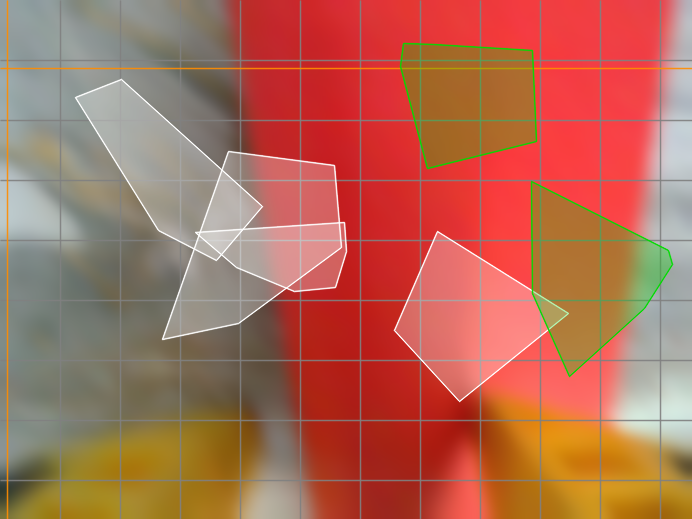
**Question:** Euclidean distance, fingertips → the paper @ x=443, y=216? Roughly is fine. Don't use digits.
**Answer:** Two inches

